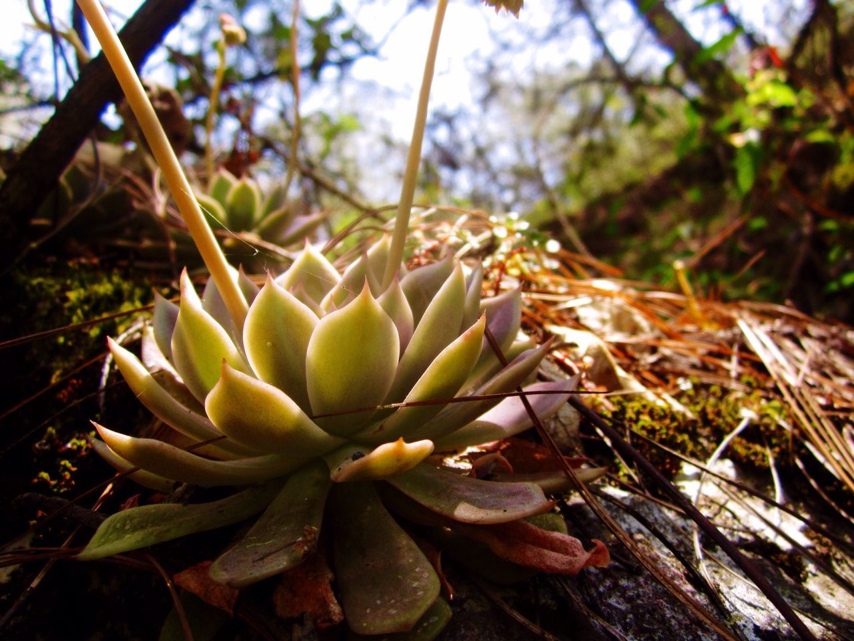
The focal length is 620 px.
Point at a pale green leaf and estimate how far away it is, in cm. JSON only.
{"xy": [194, 464], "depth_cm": 19.7}
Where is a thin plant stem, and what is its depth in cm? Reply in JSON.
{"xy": [213, 107], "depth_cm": 45.7}
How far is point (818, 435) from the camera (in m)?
0.314
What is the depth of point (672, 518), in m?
0.260
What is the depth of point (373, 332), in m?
0.204
